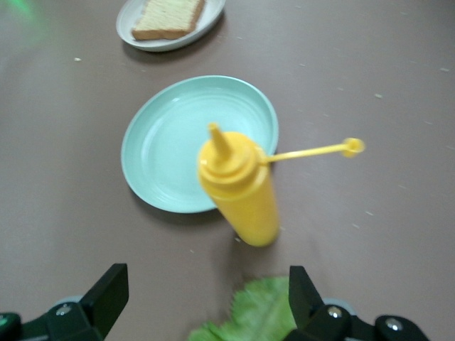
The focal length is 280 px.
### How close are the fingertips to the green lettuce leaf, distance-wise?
It's 0.120 metres.

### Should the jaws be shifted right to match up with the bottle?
Yep.

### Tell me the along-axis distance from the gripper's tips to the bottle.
0.006 metres in the pointing direction.

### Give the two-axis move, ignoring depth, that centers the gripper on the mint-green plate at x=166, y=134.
0.072 metres left and 0.085 metres up, roughly.

